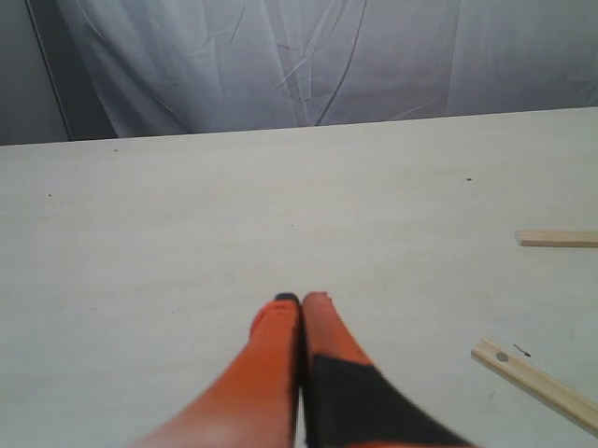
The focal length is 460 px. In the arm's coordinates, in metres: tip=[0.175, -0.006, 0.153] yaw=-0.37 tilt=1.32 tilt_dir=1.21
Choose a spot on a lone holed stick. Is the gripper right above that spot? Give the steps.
Lone holed stick: at (536, 383)
Where the gripper would land: below the picture
Error right in the picture ≈ 0.155 m
Error up in the picture ≈ 0.105 m
Picture right, in the arm's axes = (cos(yaw), sin(yaw)) = (cos(-0.37), sin(-0.37)) = (0.932, -0.362)
Picture up, in the arm's axes = (-sin(yaw), cos(yaw)) = (0.362, 0.932)
Move = error right × picture right + error up × picture up = 0.155 × (0.932, -0.362) + 0.105 × (0.362, 0.932) = (0.182, 0.042) m
New position = tip + move = (0.175, -0.006) + (0.182, 0.042) = (0.357, 0.036) m
Distance to move = √(0.182² + 0.042²) = 0.187 m
Lined up (within 0.02 m)? 0.187 ≥ 0.02, so no
